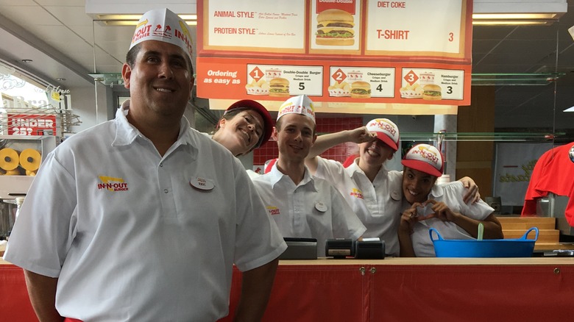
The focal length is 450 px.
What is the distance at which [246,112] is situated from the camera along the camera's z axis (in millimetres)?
2072

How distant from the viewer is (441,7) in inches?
112

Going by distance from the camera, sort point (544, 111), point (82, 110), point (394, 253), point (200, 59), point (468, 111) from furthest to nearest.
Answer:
point (544, 111), point (82, 110), point (468, 111), point (200, 59), point (394, 253)

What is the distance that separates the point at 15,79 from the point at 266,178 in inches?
161

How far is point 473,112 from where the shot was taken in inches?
202

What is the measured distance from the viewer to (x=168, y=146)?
120 cm

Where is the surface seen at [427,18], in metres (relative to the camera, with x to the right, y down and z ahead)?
(0.90, -0.91, 2.85)

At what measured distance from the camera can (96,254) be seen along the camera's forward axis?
1060 millimetres

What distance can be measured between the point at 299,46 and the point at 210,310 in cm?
205

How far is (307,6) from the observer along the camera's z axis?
2826 mm

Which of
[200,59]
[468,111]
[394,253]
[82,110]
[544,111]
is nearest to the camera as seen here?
[394,253]

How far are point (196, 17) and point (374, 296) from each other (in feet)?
6.82

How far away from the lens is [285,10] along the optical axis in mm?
2826

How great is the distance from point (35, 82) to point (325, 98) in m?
6.40

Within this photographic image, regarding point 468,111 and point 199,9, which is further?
point 468,111

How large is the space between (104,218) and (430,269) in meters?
1.07

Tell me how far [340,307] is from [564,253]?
3.07ft

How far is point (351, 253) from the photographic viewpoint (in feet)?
5.25

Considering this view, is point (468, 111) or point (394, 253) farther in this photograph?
point (468, 111)

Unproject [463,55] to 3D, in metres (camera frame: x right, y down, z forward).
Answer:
(1.14, -0.68, 2.88)

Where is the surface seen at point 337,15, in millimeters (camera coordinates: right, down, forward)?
(317, -914, 2803)

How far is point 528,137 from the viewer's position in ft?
9.62

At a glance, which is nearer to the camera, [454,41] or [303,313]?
[303,313]
